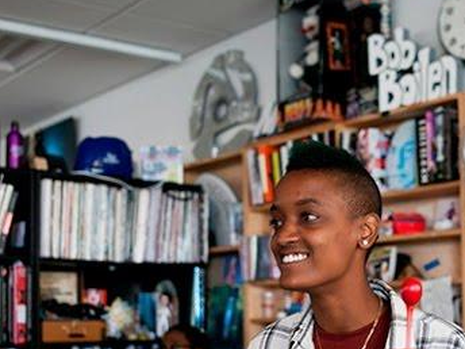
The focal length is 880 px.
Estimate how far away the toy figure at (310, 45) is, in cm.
400.8
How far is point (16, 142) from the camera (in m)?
3.922
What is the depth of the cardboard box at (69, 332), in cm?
407.8
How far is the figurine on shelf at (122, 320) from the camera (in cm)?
442.2
